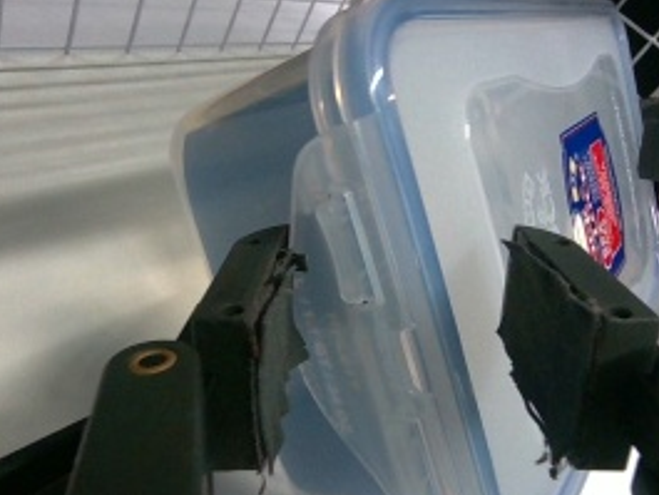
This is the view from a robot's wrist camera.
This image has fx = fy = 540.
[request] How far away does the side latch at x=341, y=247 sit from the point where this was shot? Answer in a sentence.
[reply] The depth at the side latch at x=341, y=247 is 9.1 cm.
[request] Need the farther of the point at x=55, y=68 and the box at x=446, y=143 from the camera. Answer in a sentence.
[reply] Of the two, the point at x=55, y=68 and the box at x=446, y=143, the farther is the point at x=55, y=68.
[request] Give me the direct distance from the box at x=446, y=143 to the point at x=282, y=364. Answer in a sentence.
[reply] The distance separating the box at x=446, y=143 and the point at x=282, y=364 is roughly 5.1 cm.
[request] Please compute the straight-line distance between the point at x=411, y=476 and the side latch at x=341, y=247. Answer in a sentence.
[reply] From the point at x=411, y=476 to the side latch at x=341, y=247 it is 4.4 cm.
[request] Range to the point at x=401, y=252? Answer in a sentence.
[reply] The distance from the camera to the point at x=401, y=252 is 8.9 cm.
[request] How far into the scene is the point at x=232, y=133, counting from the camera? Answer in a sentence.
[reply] From the viewpoint of this photo, the point at x=232, y=133 is 11.2 cm away.
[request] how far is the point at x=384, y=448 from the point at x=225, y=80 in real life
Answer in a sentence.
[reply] The vector from the point at x=225, y=80 to the point at x=384, y=448 has a length of 19.9 cm.
